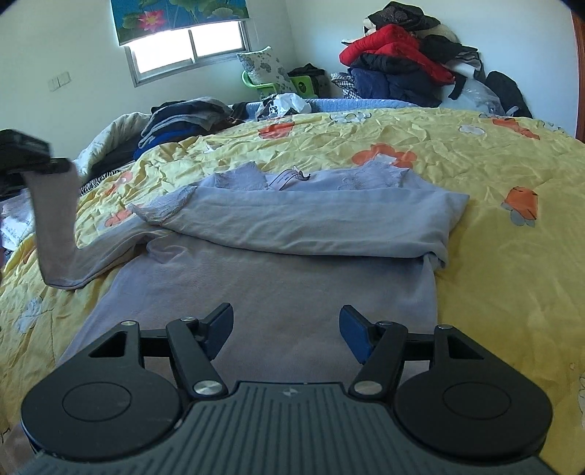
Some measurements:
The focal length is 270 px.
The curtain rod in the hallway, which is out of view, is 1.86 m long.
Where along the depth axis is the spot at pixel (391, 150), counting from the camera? around 0.373 metres
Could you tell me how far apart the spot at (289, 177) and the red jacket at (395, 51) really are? around 1.321 metres
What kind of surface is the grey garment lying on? It is lying on a bed with a yellowish patterned cover.
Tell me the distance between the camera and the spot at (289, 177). around 0.342 metres
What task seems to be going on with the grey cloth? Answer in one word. Folding
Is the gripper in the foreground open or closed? The gripper is open, with a wide gap between its two fingers.
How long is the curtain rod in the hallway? 1.86 m
